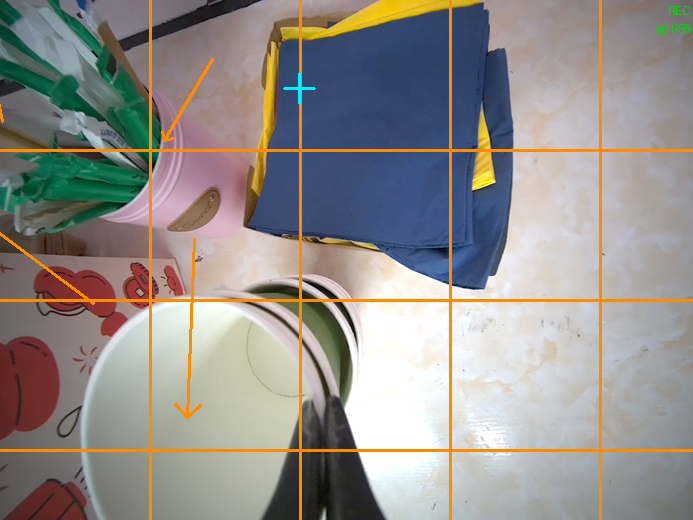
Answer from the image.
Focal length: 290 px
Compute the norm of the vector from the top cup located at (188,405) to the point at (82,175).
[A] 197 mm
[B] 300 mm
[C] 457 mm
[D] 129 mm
D
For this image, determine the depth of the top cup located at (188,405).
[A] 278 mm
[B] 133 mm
B
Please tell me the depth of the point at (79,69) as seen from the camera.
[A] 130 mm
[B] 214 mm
A
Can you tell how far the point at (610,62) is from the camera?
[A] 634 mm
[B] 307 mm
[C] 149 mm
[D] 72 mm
B
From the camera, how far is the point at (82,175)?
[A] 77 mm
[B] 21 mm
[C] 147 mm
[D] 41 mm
C
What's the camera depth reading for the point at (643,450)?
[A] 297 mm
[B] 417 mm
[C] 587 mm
A
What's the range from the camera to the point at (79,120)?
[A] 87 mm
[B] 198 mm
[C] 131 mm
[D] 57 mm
C
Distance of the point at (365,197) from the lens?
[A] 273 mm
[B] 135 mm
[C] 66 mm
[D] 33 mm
A
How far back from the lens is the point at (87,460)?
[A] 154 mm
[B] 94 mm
B
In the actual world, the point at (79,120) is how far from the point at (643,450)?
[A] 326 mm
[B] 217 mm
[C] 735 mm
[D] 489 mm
D
